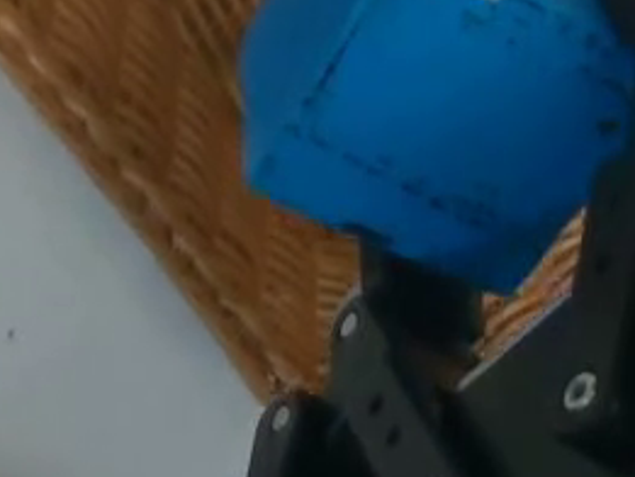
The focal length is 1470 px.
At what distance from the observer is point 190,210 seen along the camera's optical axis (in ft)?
1.22

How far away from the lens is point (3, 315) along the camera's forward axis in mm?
453

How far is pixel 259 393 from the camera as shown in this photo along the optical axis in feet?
1.30

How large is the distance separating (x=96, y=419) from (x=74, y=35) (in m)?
0.17

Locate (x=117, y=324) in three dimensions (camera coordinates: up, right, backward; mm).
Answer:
(-27, -62, -461)

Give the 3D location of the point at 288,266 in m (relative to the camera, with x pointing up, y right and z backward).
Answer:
(-0.008, -0.008, -0.411)

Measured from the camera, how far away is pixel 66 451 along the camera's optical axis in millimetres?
489

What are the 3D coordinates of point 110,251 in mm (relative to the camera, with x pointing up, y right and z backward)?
(-4, -62, -446)

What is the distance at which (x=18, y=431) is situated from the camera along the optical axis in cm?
48.1

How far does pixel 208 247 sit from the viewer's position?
0.37 m

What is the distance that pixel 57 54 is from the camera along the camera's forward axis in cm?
33.9

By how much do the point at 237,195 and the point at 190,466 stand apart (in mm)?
140

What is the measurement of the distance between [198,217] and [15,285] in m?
0.10

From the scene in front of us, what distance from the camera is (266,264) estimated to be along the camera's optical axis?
40.0cm

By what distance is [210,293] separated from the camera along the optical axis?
0.38 m
